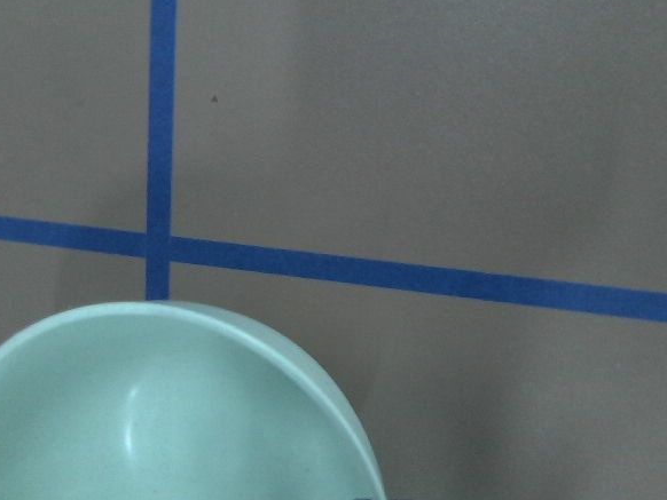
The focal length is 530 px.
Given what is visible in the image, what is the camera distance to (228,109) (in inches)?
7.51

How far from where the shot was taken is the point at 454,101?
176mm

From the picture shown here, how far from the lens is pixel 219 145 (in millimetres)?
194

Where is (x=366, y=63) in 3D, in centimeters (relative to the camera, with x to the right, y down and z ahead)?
(1.1, -6.4, 17.9)

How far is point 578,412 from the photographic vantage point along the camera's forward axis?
0.612 ft

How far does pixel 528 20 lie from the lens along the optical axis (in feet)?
0.55

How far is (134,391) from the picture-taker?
0.19 m

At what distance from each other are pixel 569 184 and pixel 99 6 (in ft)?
0.58

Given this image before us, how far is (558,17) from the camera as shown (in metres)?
0.17

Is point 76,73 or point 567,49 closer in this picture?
point 567,49

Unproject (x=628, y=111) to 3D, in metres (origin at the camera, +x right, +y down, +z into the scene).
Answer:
(0.094, -0.044, 0.166)

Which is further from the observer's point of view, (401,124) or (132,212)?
(132,212)

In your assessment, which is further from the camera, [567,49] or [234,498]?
[234,498]

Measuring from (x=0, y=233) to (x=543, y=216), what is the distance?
212 millimetres

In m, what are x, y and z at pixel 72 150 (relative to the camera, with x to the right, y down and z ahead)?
(-0.101, -0.039, 0.205)

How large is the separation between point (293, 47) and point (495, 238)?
0.315 ft

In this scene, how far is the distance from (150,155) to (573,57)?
0.15m

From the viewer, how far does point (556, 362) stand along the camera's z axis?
18.5 cm

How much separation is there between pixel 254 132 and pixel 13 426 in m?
0.13

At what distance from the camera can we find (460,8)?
0.17 meters

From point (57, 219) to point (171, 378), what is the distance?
0.266ft
